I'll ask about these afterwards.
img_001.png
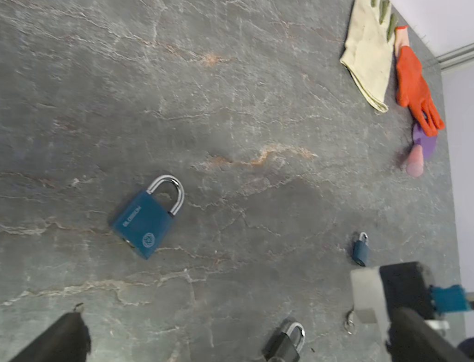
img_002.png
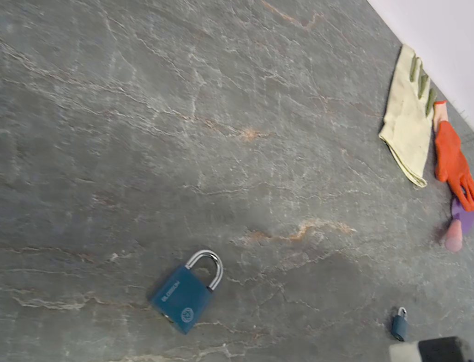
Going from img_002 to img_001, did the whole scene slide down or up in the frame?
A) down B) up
B
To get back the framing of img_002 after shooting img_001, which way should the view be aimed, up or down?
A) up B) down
A
